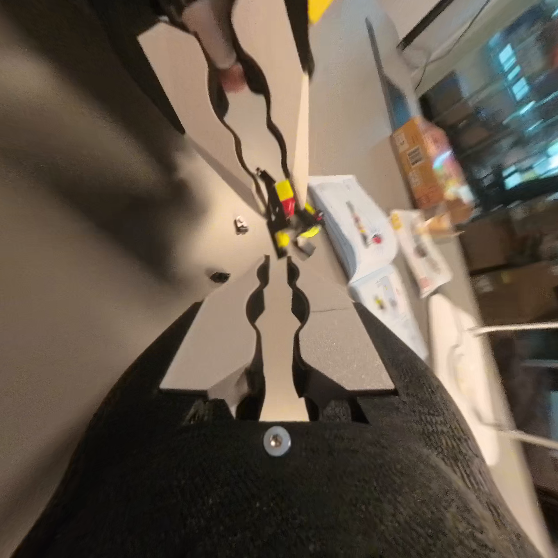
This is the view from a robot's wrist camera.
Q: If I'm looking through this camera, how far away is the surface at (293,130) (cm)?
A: Approx. 12.2 cm
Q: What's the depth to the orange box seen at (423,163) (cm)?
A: Approx. 40.7 cm
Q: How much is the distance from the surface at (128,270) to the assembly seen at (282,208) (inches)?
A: Approx. 4.1 in
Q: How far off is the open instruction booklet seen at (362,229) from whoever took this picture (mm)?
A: Approx. 267 mm
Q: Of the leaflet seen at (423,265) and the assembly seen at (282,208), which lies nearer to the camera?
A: The assembly
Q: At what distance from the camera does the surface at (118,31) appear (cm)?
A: Approx. 10.6 cm
